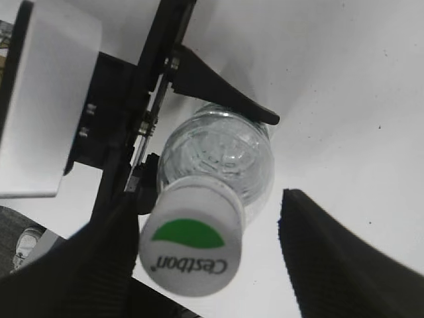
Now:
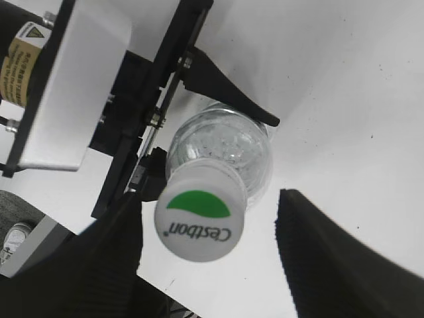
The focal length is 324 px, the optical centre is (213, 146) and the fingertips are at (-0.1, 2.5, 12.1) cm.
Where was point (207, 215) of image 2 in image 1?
[198, 246]
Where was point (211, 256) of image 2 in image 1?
[206, 290]
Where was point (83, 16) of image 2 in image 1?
[42, 24]
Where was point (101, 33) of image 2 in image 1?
[65, 42]
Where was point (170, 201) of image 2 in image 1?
[155, 231]
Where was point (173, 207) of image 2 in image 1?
[159, 239]
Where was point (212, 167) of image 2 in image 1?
[203, 187]
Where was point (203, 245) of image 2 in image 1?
[196, 279]
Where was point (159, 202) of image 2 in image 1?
[144, 233]
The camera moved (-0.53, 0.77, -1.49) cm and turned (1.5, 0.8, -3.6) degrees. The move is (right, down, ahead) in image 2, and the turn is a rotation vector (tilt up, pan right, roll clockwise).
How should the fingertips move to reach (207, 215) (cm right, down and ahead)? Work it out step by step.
Match in image 1: (198, 246)
Lens distortion: small
Corrected for the turn = (198, 246) rotated by (-1.5, -0.8, 3.6) degrees = (187, 254)
Parallax in y = 254 − 215 = 39 px
Pixels from centre = 254 − 146 = 108 px
Depth = (focal length × move down − pixels from centre × move ahead) / parallax = (324 × 0.77 − 108 × (-1.49)) / 39 = (249.48 − (-160.92)) / 39 = 410.4 / 39 = 10.5 cm
Right of the camera = (x − centre x) × depth / focal length = (207 − 213) × 10.5 / 324 = -0.2 cm
Down from the camera = (y − centre y) × depth / focal length = (215 − 146) × 10.5 / 324 = 2.2 cm
From the fingertips = (right, down, depth) − fingertips = (-0.2, 2.2, 10.5) − (-0.1, 2.5, 12.1) = (-0.1, -0.3, -1.6) cm
Between the fingers? yes
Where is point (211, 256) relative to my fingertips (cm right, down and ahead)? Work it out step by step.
Match in image 1: (206, 290)
Lens distortion: small
Corrected for the turn = (206, 290) rotated by (-1.5, -0.8, 3.6) degrees = (192, 299)
Parallax in y = 299 − 256 = 43 px
Pixels from centre = 299 − 146 = 153 px
Depth = (focal length × move down − pixels from centre × move ahead) / parallax = (324 × 0.77 − 153 × (-1.49)) / 43 = (249.48 − (-227.97)) / 43 = 477.45 / 43 = 11.1 cm
Right of the camera = (x − centre x) × depth / focal length = (211 − 213) × 11.1 / 324 = -0.1 cm
Down from the camera = (y − centre y) × depth / focal length = (256 − 146) × 11.1 / 324 = 3.8 cm
From the fingertips = (right, down, depth) − fingertips = (-0.1, 3.8, 11.1) − (-0.1, 2.5, 12.1) = (0.0, 1.3, -1.0) cm
Between the fingers? yes
